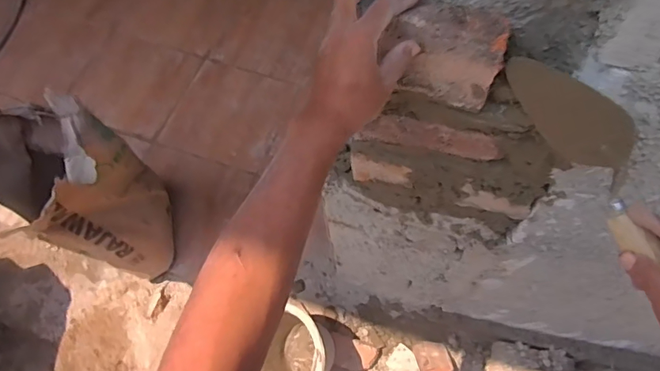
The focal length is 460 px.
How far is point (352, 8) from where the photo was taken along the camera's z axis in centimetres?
40.0

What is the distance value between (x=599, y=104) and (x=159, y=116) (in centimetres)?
153.5

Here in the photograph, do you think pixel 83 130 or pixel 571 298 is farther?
pixel 83 130

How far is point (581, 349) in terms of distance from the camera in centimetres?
116.0

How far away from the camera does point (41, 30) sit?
5.956 feet

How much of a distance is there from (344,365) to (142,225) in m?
0.69

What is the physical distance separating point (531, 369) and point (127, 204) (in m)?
1.16

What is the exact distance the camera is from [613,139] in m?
0.39

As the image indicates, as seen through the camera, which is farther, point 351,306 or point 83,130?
point 351,306

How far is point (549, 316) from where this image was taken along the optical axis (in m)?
1.03

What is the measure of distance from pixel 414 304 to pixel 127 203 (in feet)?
2.69

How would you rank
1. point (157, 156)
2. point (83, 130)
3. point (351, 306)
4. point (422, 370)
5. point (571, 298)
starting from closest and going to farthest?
point (571, 298)
point (83, 130)
point (422, 370)
point (351, 306)
point (157, 156)

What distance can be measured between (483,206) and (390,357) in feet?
2.59

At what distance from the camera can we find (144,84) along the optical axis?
1716mm

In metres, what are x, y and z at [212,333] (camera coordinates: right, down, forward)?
(-0.078, 0.100, 0.312)

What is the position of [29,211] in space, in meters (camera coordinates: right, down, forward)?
(-0.688, 0.063, 1.120)

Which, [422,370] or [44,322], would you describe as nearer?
[422,370]

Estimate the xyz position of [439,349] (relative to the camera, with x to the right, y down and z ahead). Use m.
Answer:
(0.317, 0.470, 1.265)

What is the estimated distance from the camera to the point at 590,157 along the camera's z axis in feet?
1.37

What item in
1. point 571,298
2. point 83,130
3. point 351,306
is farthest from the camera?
point 351,306

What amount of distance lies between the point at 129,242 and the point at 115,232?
0.164 ft

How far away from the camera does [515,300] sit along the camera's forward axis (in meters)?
0.99

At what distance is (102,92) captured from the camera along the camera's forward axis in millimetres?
1702
